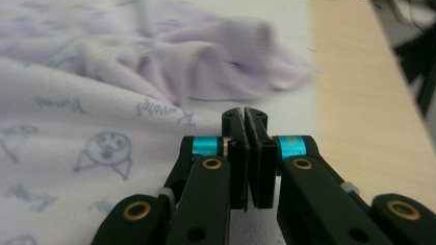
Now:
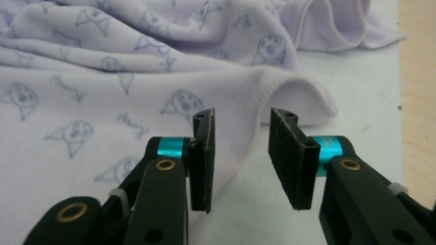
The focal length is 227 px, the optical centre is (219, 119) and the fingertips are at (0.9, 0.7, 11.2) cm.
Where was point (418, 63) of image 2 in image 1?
[336, 96]
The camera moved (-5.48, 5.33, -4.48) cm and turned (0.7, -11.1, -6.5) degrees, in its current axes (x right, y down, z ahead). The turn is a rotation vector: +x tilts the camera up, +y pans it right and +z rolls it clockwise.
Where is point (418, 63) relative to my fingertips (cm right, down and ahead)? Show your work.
Same point in image 1: (336, 96)
Lens distortion: small
With the camera's turn undone = (336, 96) rotated by (-0.7, 11.1, 6.5) degrees = (401, 114)
Disparity in y = 114 - 63 = 51 px
Pixels from centre = 114 - 119 = -5 px
Depth = (focal length · move down - pixels from centre · move ahead) / disparity = (227 · 5.33 - (-5) · (-4.48)) / 51 = (1209.91 - 22.4) / 51 = 1187.51 / 51 = 23.3 cm
Right of the camera ≈ 20.7 cm
Down from the camera ≈ -5.9 cm
Offset = (right, down, depth) - fingertips = (20.7, -5.9, 23.3) - (0.9, 0.7, 11.2) = (19.8, -6.6, 12.1) cm
Between the fingers? no
